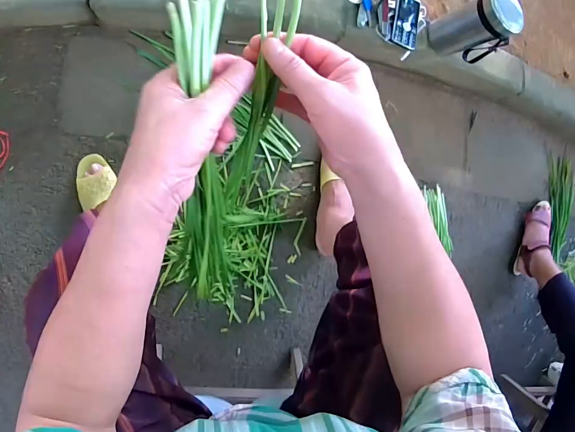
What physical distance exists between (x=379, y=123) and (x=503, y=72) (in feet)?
2.526

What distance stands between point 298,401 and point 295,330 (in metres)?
0.401

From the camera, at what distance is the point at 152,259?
10.25 inches

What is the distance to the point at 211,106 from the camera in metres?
0.250

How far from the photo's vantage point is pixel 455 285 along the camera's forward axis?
0.285m

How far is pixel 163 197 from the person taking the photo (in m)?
0.240

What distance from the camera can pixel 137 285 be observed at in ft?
0.831

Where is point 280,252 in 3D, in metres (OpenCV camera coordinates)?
(-0.015, 0.078, 0.814)

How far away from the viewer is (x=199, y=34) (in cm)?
24.6

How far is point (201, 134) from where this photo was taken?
24.1cm

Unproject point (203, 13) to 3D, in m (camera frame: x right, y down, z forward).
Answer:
(-0.054, -0.147, 0.240)

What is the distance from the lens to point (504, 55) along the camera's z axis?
0.792 meters

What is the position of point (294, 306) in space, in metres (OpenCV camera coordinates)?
(0.019, 0.201, 0.836)

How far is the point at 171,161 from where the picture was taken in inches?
9.11
